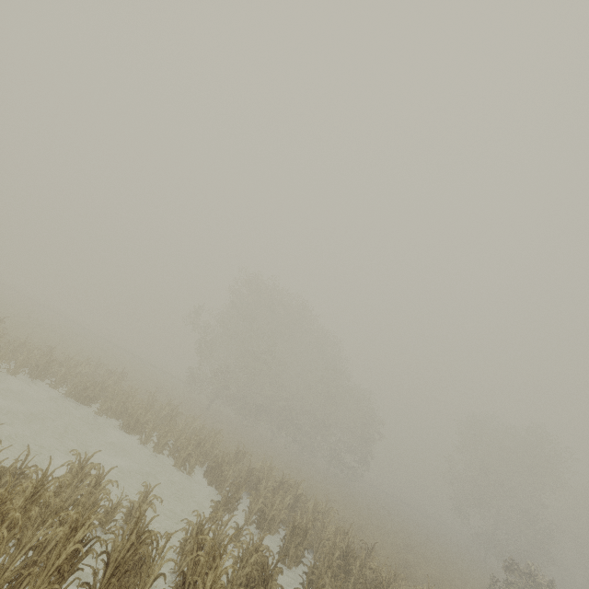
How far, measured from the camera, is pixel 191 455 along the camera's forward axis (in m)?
16.0

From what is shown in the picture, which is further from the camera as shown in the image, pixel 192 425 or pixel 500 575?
pixel 500 575

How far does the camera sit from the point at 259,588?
737cm

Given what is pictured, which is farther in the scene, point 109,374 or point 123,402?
point 109,374

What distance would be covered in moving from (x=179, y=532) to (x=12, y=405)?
31.0ft

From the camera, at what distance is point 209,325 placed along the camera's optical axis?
33906mm

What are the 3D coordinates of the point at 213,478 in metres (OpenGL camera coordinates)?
(-4.02, -9.17, -14.71)

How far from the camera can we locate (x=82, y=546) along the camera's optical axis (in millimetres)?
5277

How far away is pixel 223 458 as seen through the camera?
16344mm

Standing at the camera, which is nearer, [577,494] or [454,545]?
[454,545]

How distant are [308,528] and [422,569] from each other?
12.7 m

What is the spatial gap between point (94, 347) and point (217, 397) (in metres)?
15.3

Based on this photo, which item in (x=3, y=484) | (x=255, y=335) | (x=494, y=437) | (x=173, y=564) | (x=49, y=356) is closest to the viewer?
(x=3, y=484)

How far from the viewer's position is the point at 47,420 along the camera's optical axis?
13.5 metres

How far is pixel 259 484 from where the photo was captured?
15.4m

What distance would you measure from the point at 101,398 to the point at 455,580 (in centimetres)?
2693

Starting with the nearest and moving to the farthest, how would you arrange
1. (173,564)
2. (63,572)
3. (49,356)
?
(63,572) < (173,564) < (49,356)
